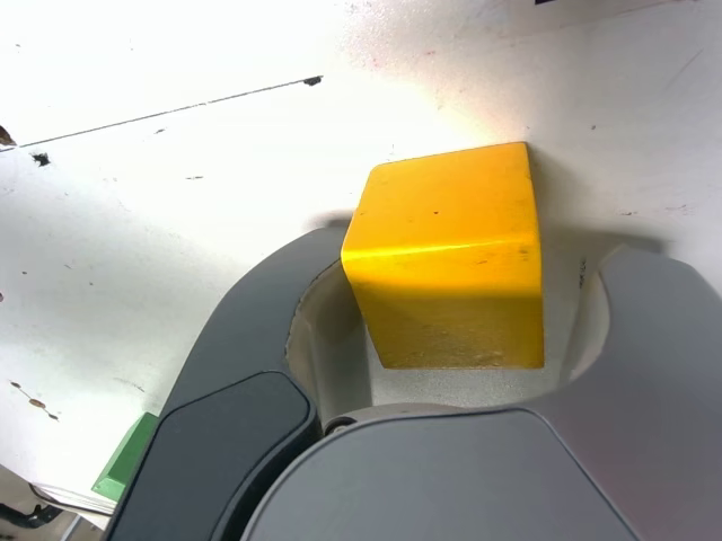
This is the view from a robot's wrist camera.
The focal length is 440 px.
Range to the yellow cube?
It's 87 millimetres away.
What's the minimum gripper opening that fits around the yellow cube?
About 39 millimetres across.
